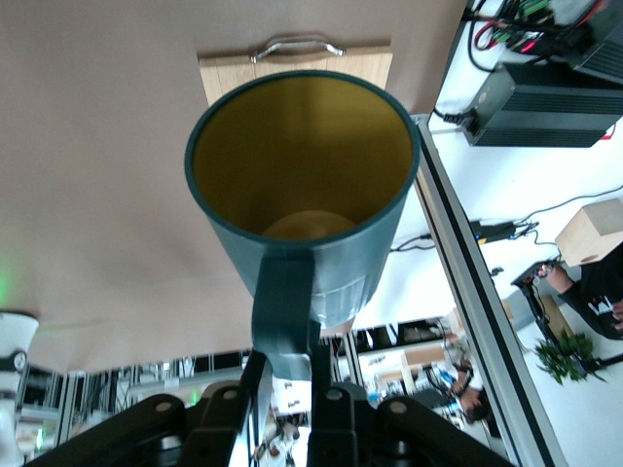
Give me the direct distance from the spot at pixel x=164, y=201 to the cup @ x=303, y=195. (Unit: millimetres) About 557 millimetres apart.
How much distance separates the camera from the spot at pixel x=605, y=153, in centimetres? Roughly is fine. I'd estimate 79 centimetres.
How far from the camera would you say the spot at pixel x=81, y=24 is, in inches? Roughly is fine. The camera is 16 inches from the spot at pixel x=81, y=24.
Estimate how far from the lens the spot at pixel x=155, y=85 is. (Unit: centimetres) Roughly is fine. The camera is 47 centimetres from the spot at pixel x=155, y=85.
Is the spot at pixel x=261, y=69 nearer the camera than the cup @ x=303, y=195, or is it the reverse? The cup @ x=303, y=195 is nearer the lens.
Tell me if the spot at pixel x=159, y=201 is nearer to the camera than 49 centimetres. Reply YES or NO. NO
